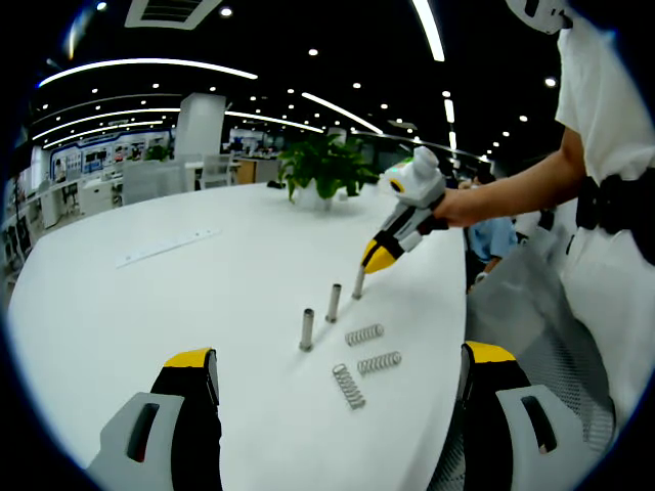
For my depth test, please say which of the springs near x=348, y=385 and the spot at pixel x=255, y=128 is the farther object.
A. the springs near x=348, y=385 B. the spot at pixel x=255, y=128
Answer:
B
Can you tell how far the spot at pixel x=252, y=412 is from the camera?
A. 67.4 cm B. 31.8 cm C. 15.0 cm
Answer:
C
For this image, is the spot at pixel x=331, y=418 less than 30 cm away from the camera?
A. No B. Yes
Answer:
B
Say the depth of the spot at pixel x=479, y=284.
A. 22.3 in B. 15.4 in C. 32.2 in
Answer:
B
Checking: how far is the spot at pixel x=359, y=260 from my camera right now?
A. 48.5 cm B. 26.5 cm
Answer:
A
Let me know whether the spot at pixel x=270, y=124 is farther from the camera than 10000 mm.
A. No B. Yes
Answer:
A
